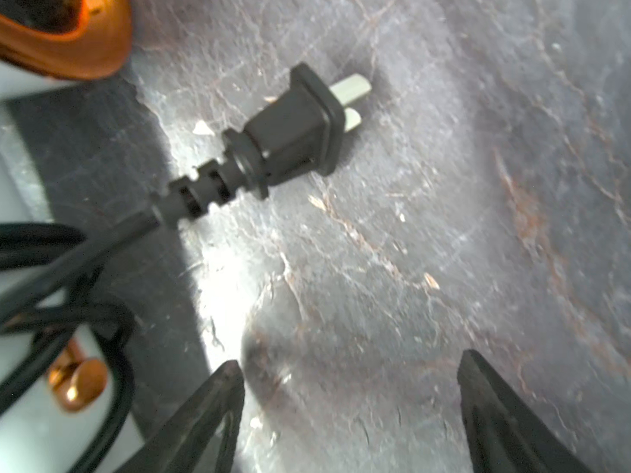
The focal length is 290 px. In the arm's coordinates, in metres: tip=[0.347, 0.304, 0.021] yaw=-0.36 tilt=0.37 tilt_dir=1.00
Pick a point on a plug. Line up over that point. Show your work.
Plug: at (287, 142)
Where the gripper would land: (345, 365)
Error right in the picture ≈ -0.016 m
Error up in the picture ≈ 0.069 m
Picture right, in the arm's axes = (cos(yaw), sin(yaw)) = (cos(-0.36), sin(-0.36)) = (0.936, -0.352)
Picture up, in the arm's axes = (-sin(yaw), cos(yaw)) = (0.352, 0.936)
Move = error right × picture right + error up × picture up = -0.016 × (0.936, -0.352) + 0.069 × (0.352, 0.936) = (0.009, 0.070) m
Target = tip + move = (0.347, 0.304) + (0.009, 0.070) = (0.356, 0.374) m
Length of the move = √(0.009² + 0.070²) = 0.071 m
Lined up before the move (within 0.02 m)? 0.071 ≥ 0.02, so no
